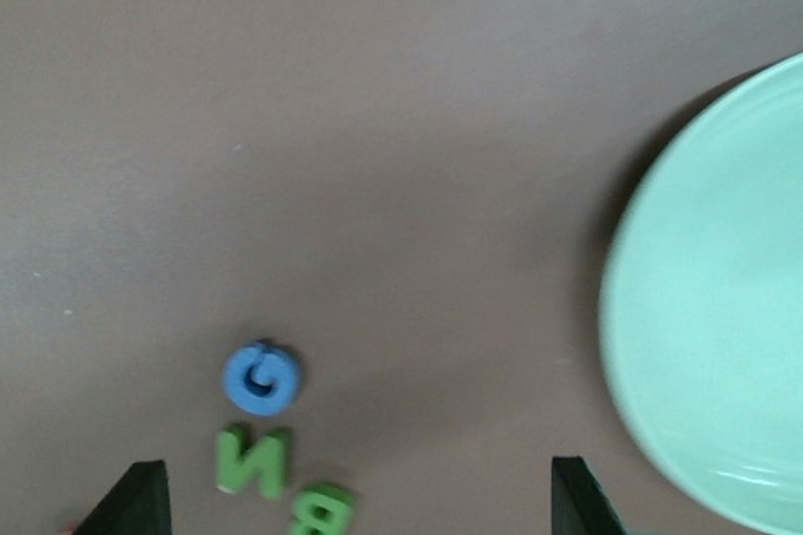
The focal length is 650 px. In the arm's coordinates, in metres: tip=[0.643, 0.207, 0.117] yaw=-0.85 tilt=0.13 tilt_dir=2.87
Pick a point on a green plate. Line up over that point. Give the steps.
Green plate: at (770, 294)
Where the gripper would land: (406, 320)
Gap right in the image ≈ 0.148 m
Gap up in the image ≈ 0.015 m
Image right, in the arm's axes = (cos(yaw), sin(yaw)) = (cos(-0.85), sin(-0.85)) = (0.660, -0.751)
Image up, in the arm's axes = (-sin(yaw), cos(yaw)) = (0.751, 0.660)
Move = gap right × image right + gap up × image up = 0.148 × (0.660, -0.751) + 0.015 × (0.751, 0.660) = (0.109, -0.101) m
Goal = tip + move = (0.643, 0.207) + (0.109, -0.101) = (0.752, 0.106) m
Length of the move = √(0.109² + (-0.101)²) = 0.149 m
Lined up to begin with (within 0.02 m)? 0.149 ≥ 0.02, so no
